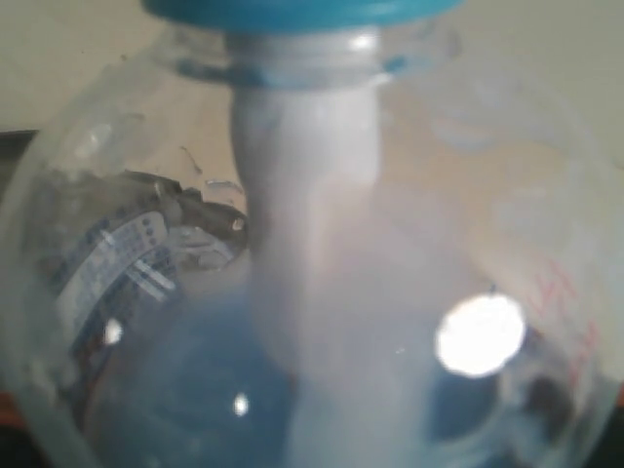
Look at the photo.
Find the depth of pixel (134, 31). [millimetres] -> approximately 467 millimetres
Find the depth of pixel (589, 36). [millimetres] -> approximately 374 millimetres
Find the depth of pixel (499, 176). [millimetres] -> approximately 393 millimetres
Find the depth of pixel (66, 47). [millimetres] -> approximately 428 millimetres
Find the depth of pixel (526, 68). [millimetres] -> approximately 414 millimetres
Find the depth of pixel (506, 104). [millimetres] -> approximately 435 millimetres
